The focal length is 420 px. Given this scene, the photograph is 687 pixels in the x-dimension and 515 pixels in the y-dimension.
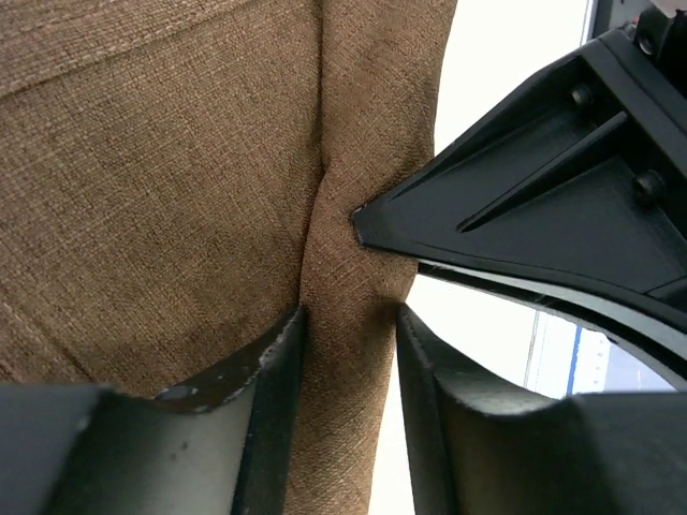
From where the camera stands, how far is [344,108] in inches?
5.59

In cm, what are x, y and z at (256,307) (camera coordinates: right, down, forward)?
(-3.0, 1.5, 14.0)

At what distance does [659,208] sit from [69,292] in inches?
5.61

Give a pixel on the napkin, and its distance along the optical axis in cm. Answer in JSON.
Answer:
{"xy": [161, 193], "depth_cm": 11.7}

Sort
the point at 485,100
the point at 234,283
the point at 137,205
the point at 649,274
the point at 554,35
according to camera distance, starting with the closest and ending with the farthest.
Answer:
the point at 649,274, the point at 137,205, the point at 234,283, the point at 485,100, the point at 554,35

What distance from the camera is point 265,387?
0.280 feet

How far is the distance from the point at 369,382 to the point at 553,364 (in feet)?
0.611

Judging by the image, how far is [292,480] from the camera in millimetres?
141

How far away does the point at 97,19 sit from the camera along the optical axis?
10.1cm

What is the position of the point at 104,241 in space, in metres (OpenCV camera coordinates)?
(-0.062, -0.005, 0.108)

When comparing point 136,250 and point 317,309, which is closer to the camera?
point 136,250

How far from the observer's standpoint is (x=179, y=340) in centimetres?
12.5

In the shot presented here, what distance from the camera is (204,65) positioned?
12.0cm

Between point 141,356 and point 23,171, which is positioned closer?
point 23,171

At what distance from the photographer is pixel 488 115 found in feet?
0.387

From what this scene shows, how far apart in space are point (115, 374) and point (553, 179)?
126 mm

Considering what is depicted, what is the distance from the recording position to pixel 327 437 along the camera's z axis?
0.462ft

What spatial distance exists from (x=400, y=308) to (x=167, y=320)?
0.073 metres
